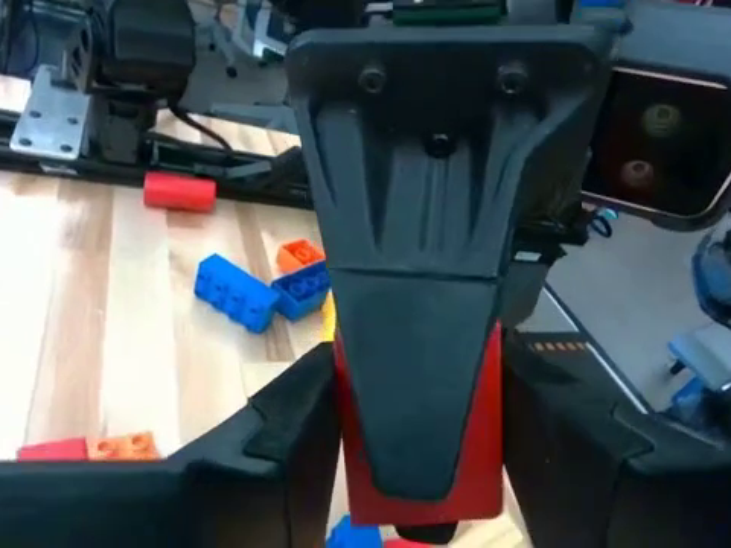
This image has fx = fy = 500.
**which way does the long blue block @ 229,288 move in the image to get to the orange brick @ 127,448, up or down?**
Down

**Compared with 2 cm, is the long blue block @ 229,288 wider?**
Yep

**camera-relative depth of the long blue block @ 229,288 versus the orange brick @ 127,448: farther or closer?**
Farther

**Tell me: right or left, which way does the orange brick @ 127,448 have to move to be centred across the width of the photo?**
Right

